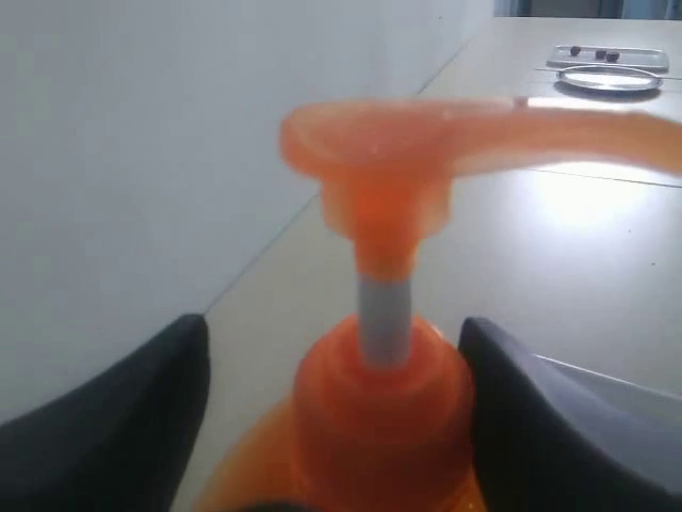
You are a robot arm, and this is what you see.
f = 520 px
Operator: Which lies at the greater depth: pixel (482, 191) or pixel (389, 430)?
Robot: Pixel (482, 191).
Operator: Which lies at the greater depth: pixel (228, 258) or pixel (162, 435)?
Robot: Pixel (228, 258).
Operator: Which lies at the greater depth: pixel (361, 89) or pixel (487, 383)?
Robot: Pixel (361, 89).
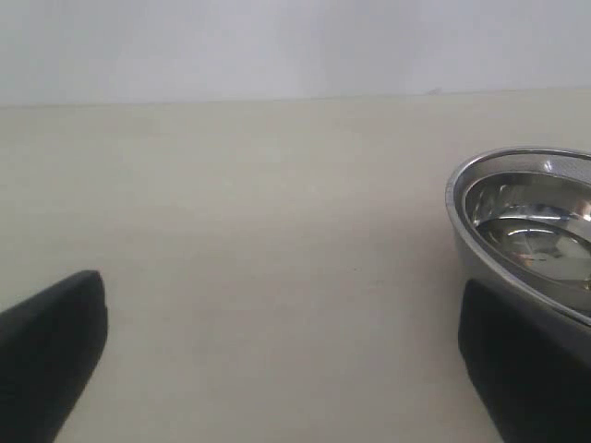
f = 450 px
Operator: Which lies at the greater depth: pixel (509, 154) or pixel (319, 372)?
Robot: Pixel (509, 154).
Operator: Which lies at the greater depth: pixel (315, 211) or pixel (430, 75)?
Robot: Pixel (430, 75).
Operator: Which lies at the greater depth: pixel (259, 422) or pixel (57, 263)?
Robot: Pixel (57, 263).
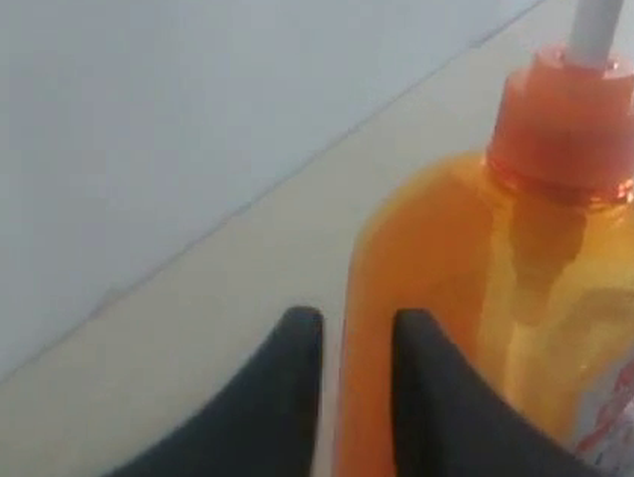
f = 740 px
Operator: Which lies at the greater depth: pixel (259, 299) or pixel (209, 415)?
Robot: Pixel (259, 299).
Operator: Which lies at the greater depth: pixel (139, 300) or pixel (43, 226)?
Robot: Pixel (139, 300).
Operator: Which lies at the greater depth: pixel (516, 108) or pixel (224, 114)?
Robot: Pixel (224, 114).
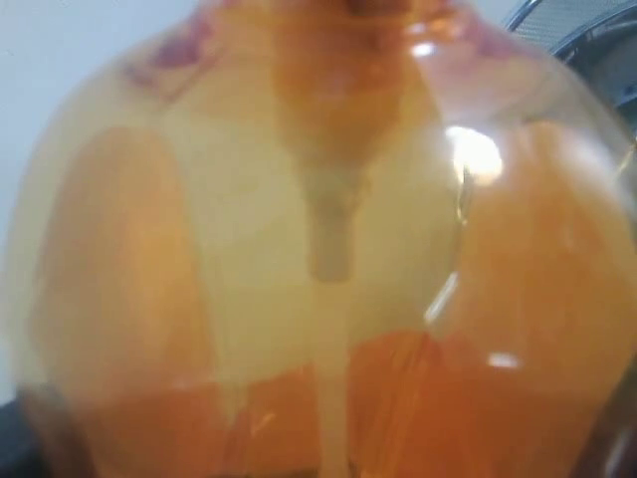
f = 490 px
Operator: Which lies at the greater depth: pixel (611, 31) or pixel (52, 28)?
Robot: Pixel (52, 28).
